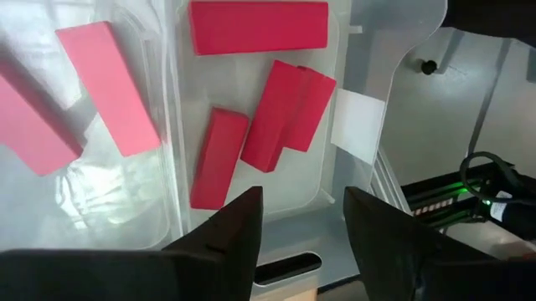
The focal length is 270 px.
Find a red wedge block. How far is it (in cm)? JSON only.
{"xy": [321, 86], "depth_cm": 20.3}
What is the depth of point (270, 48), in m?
0.178
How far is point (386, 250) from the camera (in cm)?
7.0
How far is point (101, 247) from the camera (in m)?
0.208
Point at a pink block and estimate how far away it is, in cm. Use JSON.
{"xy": [88, 40], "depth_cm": 13.9}
